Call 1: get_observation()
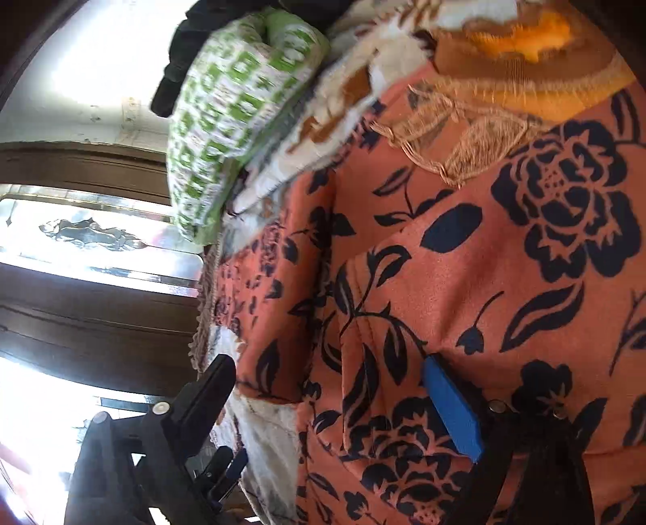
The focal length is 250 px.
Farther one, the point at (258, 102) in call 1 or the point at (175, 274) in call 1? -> The point at (175, 274) in call 1.
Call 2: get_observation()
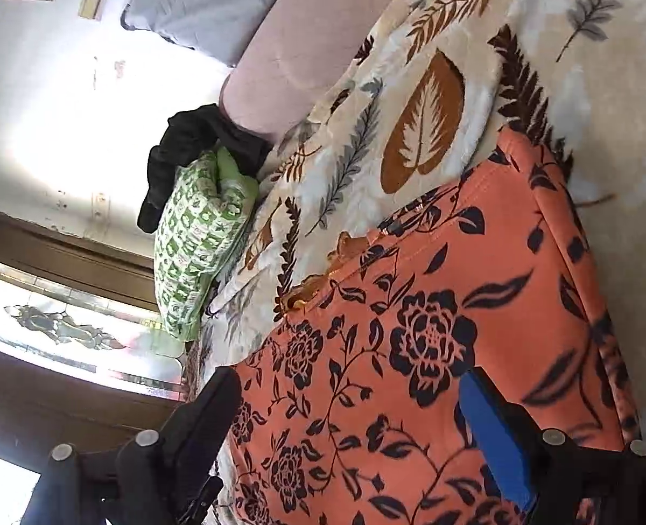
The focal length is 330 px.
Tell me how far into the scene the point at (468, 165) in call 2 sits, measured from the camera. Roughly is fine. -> Approx. 10 inches.
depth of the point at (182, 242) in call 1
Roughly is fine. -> Approx. 34 inches.
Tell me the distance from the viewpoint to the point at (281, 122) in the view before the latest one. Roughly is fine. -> Approx. 12 inches.
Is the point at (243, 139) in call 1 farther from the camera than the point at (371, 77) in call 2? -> No.
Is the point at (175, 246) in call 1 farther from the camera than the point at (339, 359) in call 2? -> Yes.
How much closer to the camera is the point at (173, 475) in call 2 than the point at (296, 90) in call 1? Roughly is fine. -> 7 inches.
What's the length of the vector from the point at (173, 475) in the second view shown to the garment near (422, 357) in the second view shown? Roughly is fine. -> Approx. 7 inches.
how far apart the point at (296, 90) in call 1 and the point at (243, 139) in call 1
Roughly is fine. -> Approx. 4 inches.
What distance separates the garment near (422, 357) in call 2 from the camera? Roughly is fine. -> Approx. 8 inches.
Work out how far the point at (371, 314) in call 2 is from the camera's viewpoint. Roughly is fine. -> Approx. 10 inches.
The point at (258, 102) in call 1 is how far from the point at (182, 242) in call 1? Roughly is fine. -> Approx. 32 inches.
